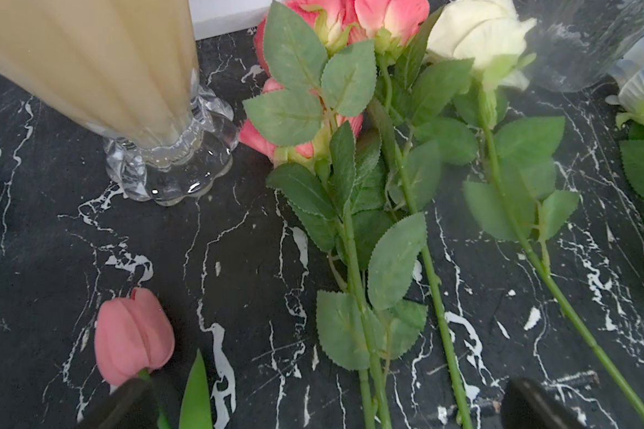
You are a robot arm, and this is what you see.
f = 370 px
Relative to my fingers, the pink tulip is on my left.
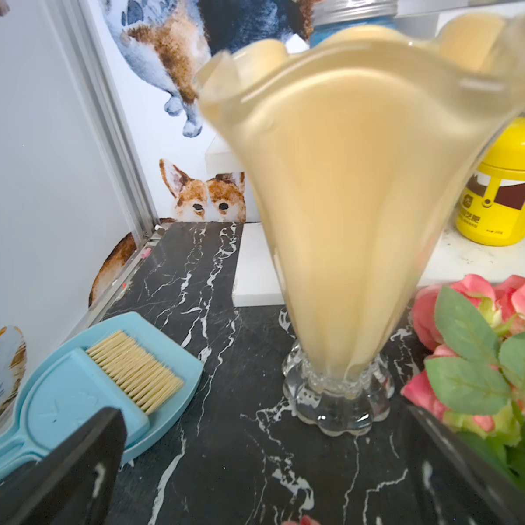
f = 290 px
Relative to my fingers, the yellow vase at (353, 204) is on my right.
